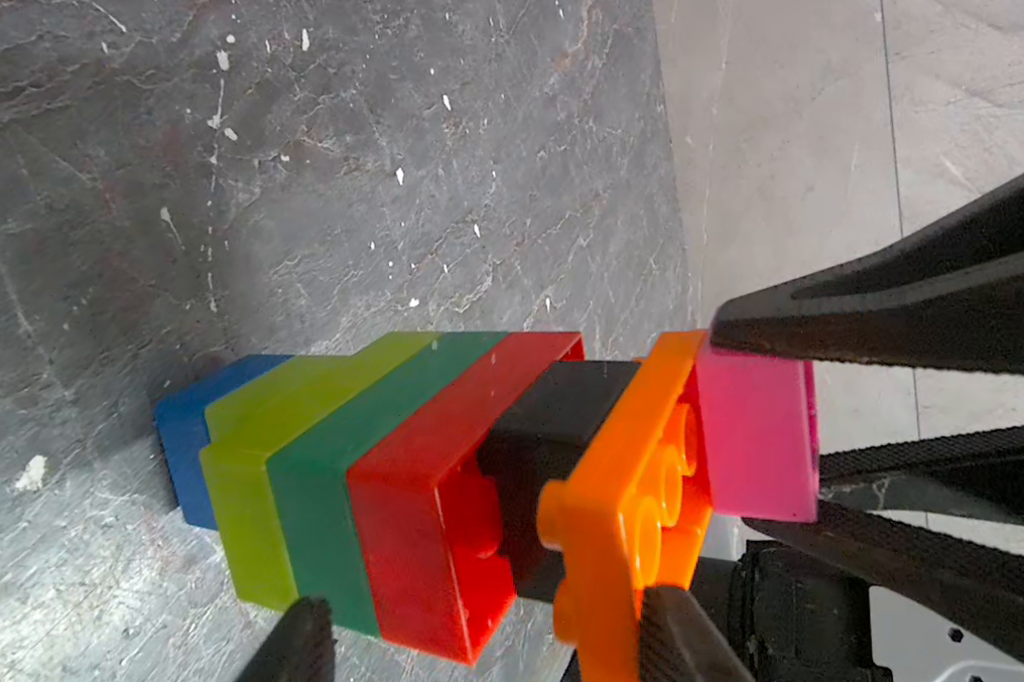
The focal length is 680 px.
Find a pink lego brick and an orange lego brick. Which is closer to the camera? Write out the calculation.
Pink lego brick: pixel (759, 394), depth ≈ 12.5 cm
Orange lego brick: pixel (624, 520), depth ≈ 9.3 cm
Depths: 9.3 < 12.5
Closer: orange lego brick
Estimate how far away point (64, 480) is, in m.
0.151
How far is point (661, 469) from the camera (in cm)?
10.7
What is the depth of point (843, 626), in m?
0.353
